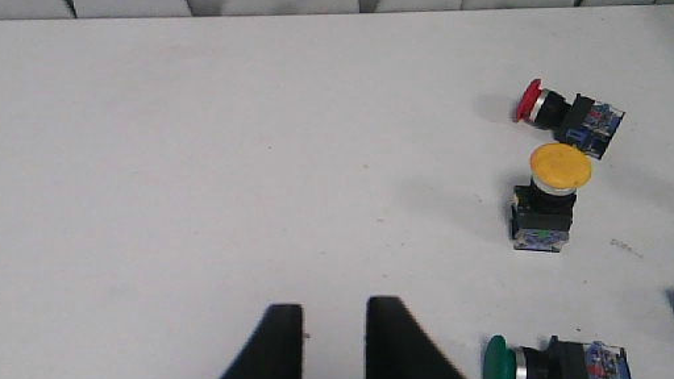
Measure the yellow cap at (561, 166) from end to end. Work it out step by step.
Physical size ≈ 3.7 cm
Edge pixels: (531, 166), (590, 166)
Size in pixels = 590 − 531 = 59 px
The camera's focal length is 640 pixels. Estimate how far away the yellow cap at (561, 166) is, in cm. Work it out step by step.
Depth = focal length × physical size / size in pixels = 640 × 3.7 / 59 = 40.1 cm
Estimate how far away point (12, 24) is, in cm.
62.2
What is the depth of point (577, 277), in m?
0.44
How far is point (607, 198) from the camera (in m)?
0.49
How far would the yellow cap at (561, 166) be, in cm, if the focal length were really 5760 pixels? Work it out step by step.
Depth = focal length × physical size / size in pixels = 5760 × 3.7 / 59 = 361.2 cm
